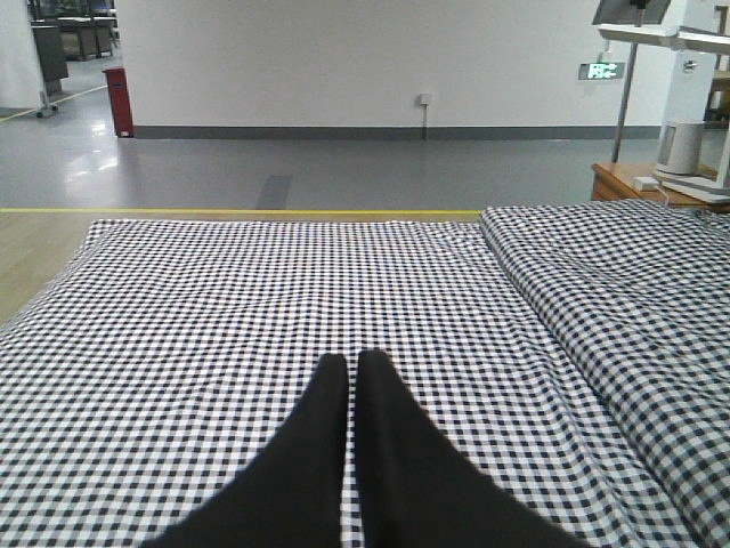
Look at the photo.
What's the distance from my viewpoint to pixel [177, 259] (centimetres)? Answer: 130.8
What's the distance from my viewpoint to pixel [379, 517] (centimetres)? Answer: 6.9
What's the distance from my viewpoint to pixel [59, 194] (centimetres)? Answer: 343.5
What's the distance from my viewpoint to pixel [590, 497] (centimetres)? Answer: 67.1
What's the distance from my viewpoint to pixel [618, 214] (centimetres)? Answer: 134.1
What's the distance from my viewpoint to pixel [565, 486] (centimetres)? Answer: 69.1
